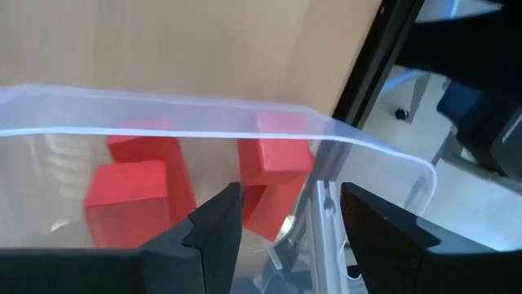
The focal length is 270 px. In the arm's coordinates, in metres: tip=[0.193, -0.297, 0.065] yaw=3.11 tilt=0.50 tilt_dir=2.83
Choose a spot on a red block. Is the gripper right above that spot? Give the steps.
Red block: at (126, 200)
Spot straight below the gripper: (262, 170)
Offset right in the image ≈ -0.059 m
Offset up in the image ≈ 0.003 m
Image right, in the arm's axes = (cos(yaw), sin(yaw)) = (cos(3.11), sin(3.11)) = (-1.000, 0.032)
Image up, in the arm's axes = (-sin(yaw), cos(yaw)) = (-0.032, -1.000)
Move = offset right * image right + offset up * image up = -0.059 * (-1.000, 0.032) + 0.003 * (-0.032, -1.000) = (0.059, -0.005) m
New position = tip + move = (0.193, -0.297) + (0.059, -0.005) = (0.252, -0.302) m
Length of the move = sqrt(0.059^2 + (-0.005)^2) = 0.059 m
Lined up (within 0.02 m)? 0.059 >= 0.02, so no
